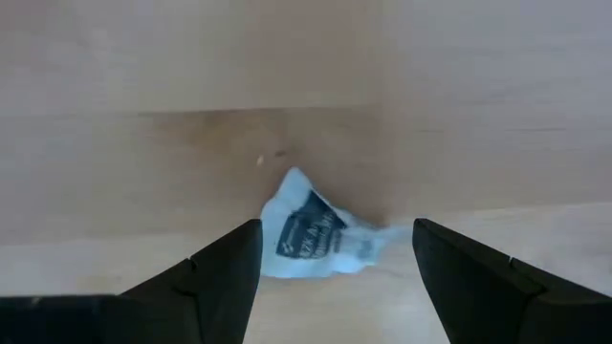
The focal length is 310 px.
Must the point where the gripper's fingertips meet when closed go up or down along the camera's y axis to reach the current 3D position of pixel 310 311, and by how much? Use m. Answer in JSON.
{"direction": "down", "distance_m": 0.045}

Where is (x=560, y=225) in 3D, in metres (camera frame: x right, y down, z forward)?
(0.115, 0.023, 0.140)

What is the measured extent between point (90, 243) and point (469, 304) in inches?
4.98

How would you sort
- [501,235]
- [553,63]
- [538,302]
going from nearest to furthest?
1. [538,302]
2. [553,63]
3. [501,235]

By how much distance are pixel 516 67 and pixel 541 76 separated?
0.011 m

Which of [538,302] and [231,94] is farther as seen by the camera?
[231,94]

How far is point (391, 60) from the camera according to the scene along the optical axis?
9.9cm

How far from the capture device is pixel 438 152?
0.117 meters

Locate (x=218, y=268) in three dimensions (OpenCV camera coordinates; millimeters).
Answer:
(-20, 21, 70)

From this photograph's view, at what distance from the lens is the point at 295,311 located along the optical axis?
0.143 m

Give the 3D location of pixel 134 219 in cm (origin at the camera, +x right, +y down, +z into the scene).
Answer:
(-6.3, 1.6, 11.2)

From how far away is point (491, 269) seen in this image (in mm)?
68

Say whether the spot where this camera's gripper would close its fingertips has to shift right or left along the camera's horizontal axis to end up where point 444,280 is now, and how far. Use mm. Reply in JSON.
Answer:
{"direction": "right", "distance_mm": 28}

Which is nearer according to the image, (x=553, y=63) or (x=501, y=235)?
(x=553, y=63)

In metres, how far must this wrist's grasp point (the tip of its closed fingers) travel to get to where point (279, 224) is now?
0.021

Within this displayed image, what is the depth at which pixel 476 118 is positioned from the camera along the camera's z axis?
0.371ft

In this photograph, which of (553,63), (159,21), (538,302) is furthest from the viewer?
(553,63)

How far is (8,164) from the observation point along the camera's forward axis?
97 millimetres

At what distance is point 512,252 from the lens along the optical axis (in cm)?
14.4

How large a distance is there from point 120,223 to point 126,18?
69 millimetres

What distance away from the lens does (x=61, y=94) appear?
0.090m

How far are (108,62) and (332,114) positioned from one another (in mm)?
68

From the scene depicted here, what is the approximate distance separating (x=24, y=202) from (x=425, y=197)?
0.144m

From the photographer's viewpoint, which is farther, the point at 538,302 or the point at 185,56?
the point at 185,56

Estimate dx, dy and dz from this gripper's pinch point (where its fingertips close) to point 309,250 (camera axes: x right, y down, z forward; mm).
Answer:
(-10, 10, 9)

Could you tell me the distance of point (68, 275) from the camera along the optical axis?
11.9 cm
